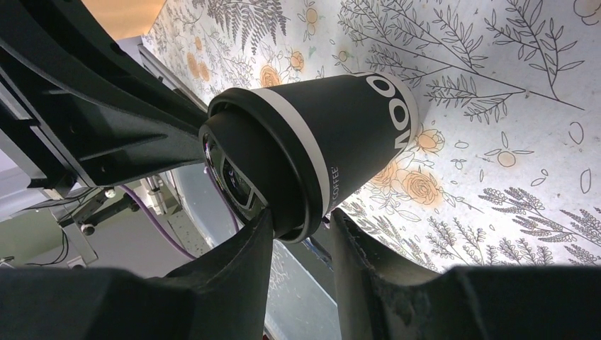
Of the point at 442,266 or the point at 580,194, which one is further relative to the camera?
the point at 442,266

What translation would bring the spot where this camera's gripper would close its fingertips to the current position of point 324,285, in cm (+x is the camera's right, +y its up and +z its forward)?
(3.0, -13.3, 26.2)

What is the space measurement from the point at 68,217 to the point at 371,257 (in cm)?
93.8

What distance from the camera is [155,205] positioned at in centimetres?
144.7

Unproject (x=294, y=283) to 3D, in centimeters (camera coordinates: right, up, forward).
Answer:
(-1.5, -18.1, 50.3)

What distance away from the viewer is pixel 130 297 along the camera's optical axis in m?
0.034

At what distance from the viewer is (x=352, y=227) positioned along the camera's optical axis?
0.111 m

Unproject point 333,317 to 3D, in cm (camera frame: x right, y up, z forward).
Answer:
(4.3, -20.6, 43.6)

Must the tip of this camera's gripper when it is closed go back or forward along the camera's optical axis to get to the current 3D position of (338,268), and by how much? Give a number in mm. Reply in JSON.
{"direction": "back", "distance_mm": 38}

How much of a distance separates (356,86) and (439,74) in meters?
0.050

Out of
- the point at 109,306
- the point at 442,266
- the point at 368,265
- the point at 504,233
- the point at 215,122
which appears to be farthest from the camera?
the point at 442,266

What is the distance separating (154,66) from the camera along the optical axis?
640 millimetres

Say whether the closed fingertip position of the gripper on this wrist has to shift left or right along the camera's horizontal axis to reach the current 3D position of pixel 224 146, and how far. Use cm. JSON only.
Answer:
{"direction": "left", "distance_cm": 3.5}

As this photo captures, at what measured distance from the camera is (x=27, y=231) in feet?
2.574

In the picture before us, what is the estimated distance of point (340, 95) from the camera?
16.6 cm

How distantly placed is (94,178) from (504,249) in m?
0.257

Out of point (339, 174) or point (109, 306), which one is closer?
point (109, 306)

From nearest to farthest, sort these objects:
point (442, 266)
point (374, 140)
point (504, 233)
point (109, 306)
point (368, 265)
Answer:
point (109, 306) < point (368, 265) < point (374, 140) < point (504, 233) < point (442, 266)

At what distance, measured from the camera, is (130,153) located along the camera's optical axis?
18.7 cm

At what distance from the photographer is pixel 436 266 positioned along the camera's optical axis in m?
0.245

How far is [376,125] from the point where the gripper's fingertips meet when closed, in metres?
0.065

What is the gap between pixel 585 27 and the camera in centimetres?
12.6

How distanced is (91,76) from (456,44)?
0.192 meters

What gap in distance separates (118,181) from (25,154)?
0.150ft

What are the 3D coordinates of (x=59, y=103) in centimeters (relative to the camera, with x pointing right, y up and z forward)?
(-12.6, 3.6, 15.7)

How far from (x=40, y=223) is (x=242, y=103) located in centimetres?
94.3

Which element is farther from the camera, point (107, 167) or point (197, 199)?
point (197, 199)
